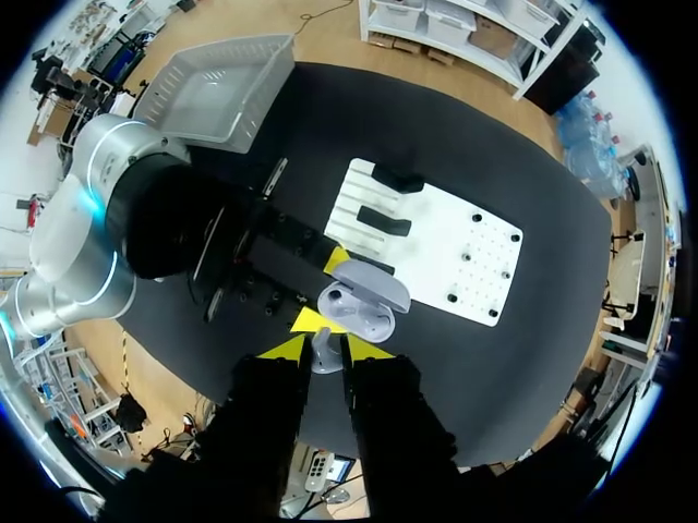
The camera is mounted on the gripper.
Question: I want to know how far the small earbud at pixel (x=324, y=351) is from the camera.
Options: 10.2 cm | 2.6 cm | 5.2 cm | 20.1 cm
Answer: 10.2 cm

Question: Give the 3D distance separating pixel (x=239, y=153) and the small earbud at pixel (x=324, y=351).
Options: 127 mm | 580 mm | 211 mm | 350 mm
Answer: 350 mm

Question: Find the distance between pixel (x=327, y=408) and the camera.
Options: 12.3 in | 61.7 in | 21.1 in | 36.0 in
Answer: 12.3 in

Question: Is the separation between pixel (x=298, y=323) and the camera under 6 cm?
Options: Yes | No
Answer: No

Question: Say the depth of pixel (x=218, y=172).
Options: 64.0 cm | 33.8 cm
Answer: 33.8 cm

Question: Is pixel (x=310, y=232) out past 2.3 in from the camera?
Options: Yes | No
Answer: Yes

